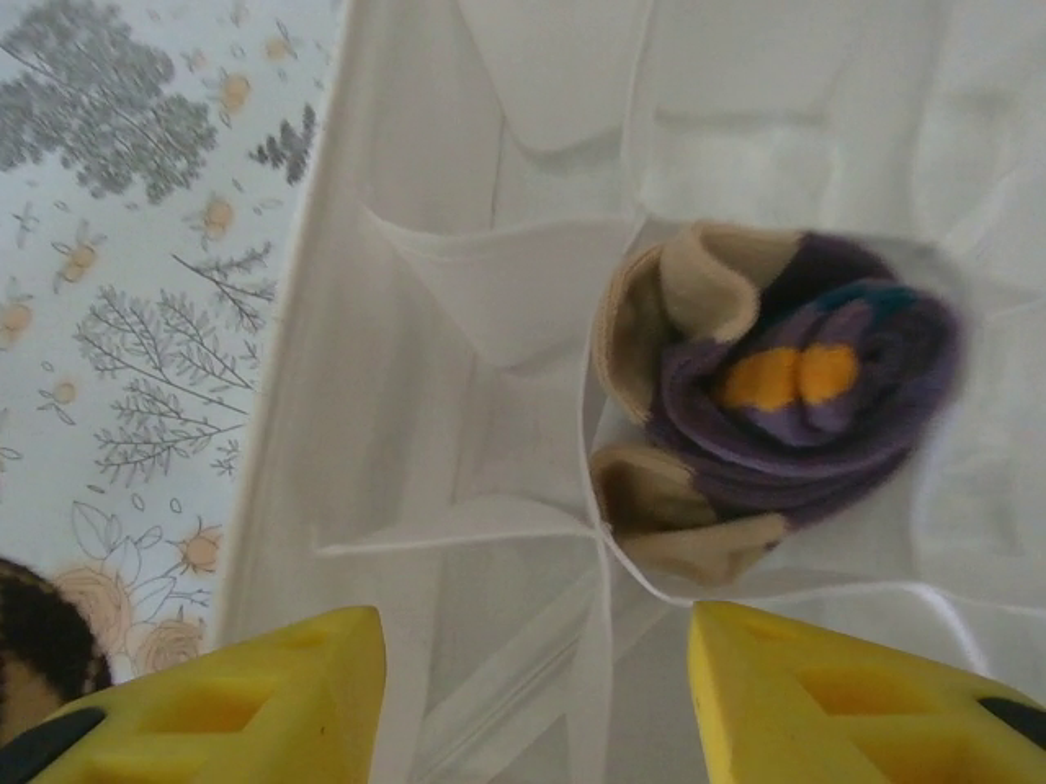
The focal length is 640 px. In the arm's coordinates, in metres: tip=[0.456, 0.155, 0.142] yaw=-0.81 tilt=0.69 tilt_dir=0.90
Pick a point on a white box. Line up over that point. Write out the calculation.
White box: at (514, 142)
Going straight down, the gripper lands at: (573, 587)
Gap right in the picture: about -0.018 m
Gap up in the picture: about 0.169 m
Picture right, in the arm's axes = (cos(yaw), sin(yaw)) = (cos(-0.81), sin(-0.81)) = (0.689, -0.724)
Picture up, in the arm's axes = (-sin(yaw), cos(yaw)) = (0.724, 0.689)
Move = gap right * picture right + gap up * picture up = -0.018 * (0.689, -0.724) + 0.169 * (0.724, 0.689) = (0.110, 0.129) m
Goal = tip + move = (0.456, 0.155) + (0.110, 0.129) = (0.566, 0.284) m
Length of the move = sqrt(0.110^2 + 0.129^2) = 0.170 m
Lined up before moving (within 0.02 m)? 0.170 >= 0.02, so no
